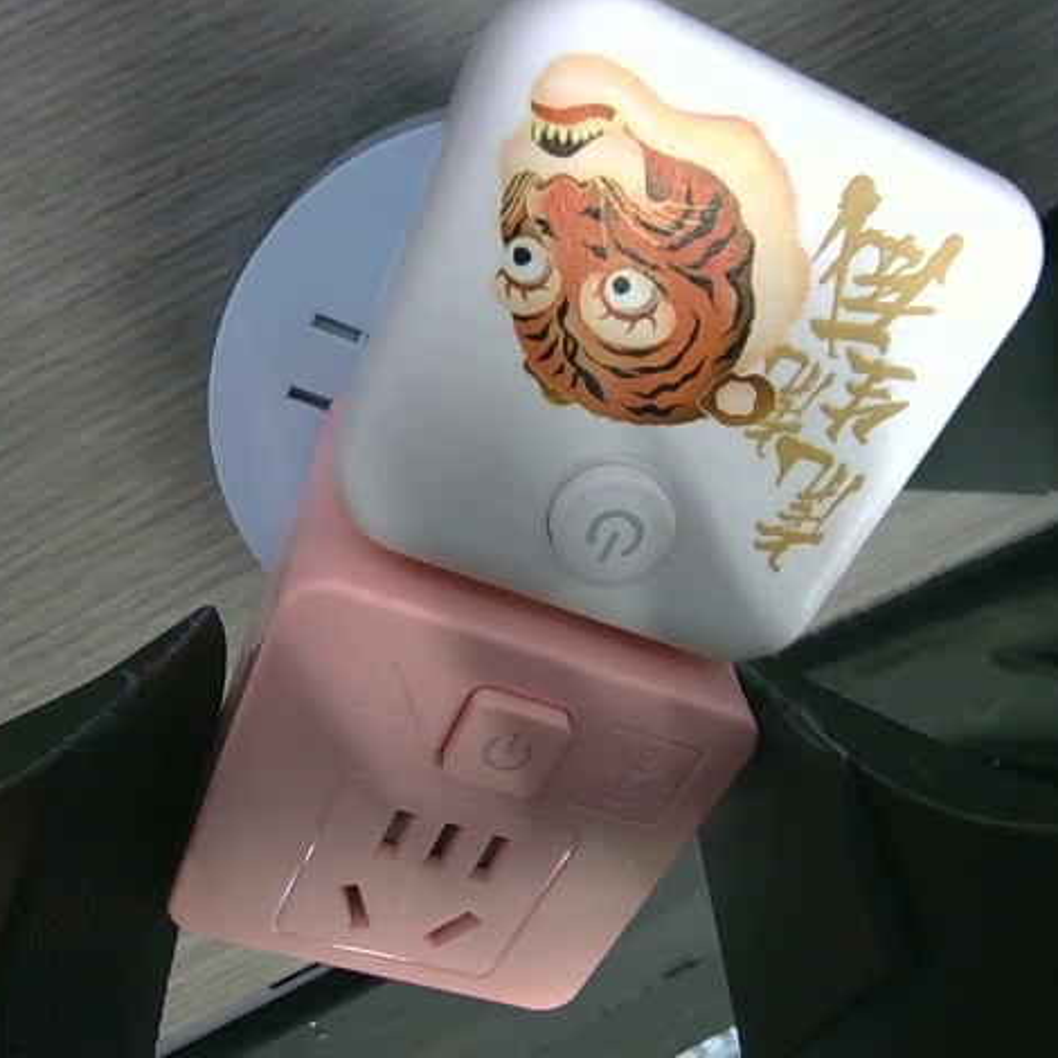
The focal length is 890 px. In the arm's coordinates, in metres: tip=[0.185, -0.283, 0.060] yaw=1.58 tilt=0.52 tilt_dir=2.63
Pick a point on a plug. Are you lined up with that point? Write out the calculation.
Plug: at (464, 770)
Spot straight below the gripper: (459, 630)
Error right in the picture ≈ -0.013 m
Error up in the picture ≈ 0.015 m (as if seen from straight overhead; perspective puts the point's pixel below the landing spot)
Picture right, in the arm's axes = (cos(yaw), sin(yaw)) = (cos(1.58), sin(1.58)) = (-0.009, 1.000)
Picture up, in the arm's axes = (-sin(yaw), cos(yaw)) = (-1.000, -0.009)
Move = error right × picture right + error up × picture up = -0.013 × (-0.009, 1.000) + 0.015 × (-1.000, -0.009) = (-0.015, -0.013) m
Goal = tip + move = (0.185, -0.283) + (-0.015, -0.013) = (0.170, -0.296) m
Distance to move = √((-0.015)² + (-0.013)²) = 0.01985 m
Lined up (within 0.02 m)? 0.01985 < 0.02, so yes
